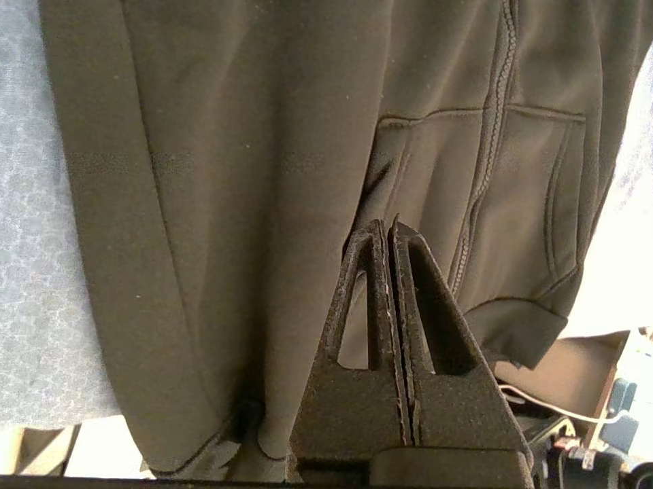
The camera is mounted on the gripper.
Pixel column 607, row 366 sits 1276 mm from the camera.
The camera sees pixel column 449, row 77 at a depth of 229 mm.
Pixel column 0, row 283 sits 152 mm from the camera.
